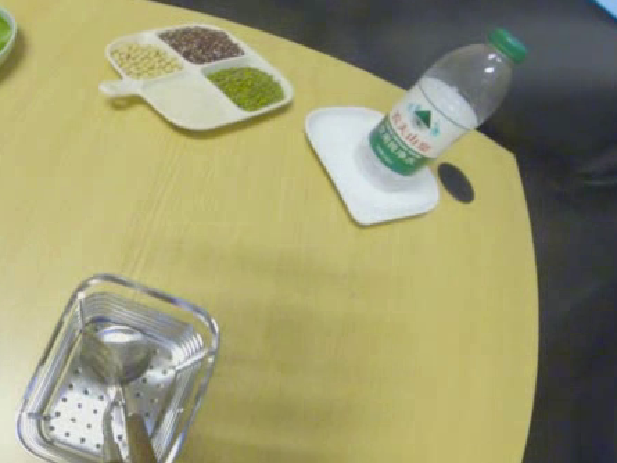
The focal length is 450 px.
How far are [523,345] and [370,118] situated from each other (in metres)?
0.325

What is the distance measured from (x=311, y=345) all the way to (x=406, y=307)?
0.108 meters

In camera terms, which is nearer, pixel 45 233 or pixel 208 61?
pixel 45 233

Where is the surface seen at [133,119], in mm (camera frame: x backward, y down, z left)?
(-392, -124, 152)

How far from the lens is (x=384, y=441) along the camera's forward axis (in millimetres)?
332

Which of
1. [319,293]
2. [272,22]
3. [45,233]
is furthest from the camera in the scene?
[272,22]

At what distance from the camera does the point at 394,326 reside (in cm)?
38.7

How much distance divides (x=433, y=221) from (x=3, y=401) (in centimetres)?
43.2

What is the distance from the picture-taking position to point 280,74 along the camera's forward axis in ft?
1.643

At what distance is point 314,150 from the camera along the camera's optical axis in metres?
0.457

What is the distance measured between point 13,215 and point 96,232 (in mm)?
69

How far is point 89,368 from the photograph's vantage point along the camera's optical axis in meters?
0.254

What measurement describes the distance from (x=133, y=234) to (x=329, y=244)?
16.6 cm

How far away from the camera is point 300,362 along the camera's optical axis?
0.333m

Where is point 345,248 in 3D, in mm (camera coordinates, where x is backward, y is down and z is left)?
(-405, 16, -33)

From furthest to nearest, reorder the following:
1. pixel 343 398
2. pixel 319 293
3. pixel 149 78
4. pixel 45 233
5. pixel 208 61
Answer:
pixel 208 61 > pixel 149 78 > pixel 319 293 > pixel 343 398 > pixel 45 233

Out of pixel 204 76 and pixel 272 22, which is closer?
pixel 204 76

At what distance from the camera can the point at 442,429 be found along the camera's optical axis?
1.189ft

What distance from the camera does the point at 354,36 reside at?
61.2 cm

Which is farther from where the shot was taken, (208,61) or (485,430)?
(208,61)

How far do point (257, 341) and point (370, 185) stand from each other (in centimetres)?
21.6

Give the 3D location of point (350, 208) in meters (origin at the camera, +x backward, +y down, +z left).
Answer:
(-0.419, -0.024, -0.039)

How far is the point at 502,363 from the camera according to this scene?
1.405 ft
